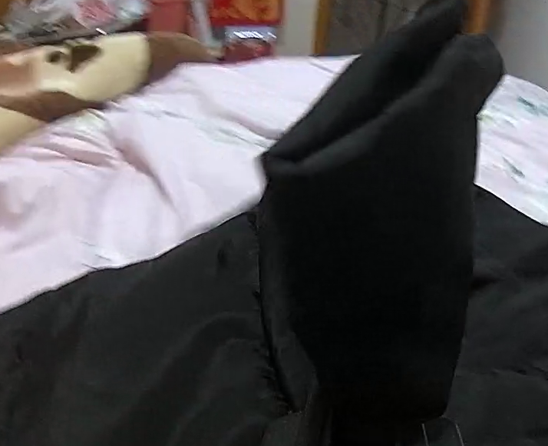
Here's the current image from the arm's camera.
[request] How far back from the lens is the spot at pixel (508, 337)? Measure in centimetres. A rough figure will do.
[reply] Looks like 31 centimetres.
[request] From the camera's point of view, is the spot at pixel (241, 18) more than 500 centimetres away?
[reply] Nope.
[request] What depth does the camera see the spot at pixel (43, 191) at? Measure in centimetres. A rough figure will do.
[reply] Depth: 52 centimetres.
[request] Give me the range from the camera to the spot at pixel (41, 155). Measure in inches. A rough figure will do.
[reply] Close to 25 inches.
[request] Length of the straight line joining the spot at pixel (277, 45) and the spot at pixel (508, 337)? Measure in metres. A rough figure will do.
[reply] Roughly 2.44 metres in a straight line.
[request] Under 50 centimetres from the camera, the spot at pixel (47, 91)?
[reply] Nope.
